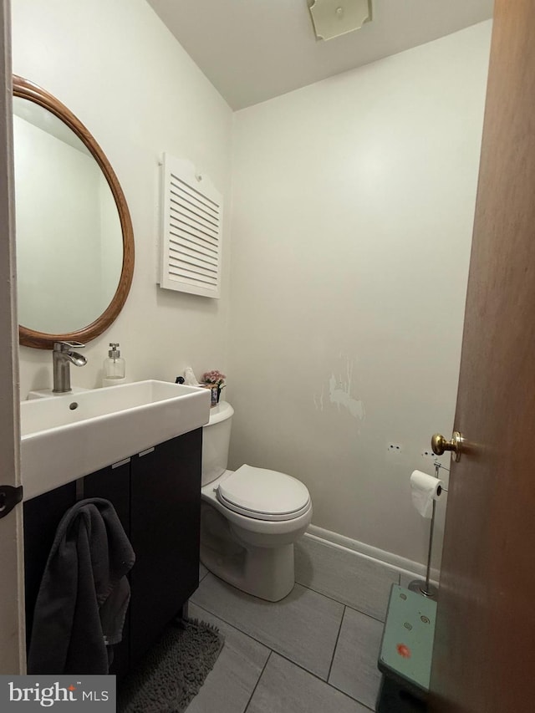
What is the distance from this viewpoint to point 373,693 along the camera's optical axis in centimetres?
95

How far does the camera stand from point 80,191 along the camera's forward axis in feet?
3.36

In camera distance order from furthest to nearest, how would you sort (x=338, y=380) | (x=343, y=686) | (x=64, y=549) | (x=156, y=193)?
(x=338, y=380) → (x=156, y=193) → (x=343, y=686) → (x=64, y=549)

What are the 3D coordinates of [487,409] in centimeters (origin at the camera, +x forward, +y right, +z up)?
(49, 38, -9)

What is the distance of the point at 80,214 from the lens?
1.04 m

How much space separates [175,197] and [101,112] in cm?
36

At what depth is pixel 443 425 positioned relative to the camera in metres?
1.34

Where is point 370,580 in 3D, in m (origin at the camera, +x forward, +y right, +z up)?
(1.40, 0.51, -1.10)

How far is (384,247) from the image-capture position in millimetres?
1405

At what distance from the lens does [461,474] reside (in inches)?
25.6

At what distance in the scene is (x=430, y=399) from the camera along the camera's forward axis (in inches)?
53.6

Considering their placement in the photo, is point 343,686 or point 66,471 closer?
point 66,471

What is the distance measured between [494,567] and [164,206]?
1.52 metres

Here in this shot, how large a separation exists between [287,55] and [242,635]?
8.33ft

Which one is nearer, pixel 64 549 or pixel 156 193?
pixel 64 549

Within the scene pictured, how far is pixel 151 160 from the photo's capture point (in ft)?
4.11

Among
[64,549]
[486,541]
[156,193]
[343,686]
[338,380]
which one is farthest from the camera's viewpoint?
[338,380]

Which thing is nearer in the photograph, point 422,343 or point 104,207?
point 104,207

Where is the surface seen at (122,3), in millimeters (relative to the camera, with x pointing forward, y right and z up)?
(1090, -552, 1344)

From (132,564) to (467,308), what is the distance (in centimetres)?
108

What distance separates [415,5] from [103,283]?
1.66 m

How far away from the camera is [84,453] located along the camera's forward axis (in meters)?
0.68

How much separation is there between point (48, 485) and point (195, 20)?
1.84 metres
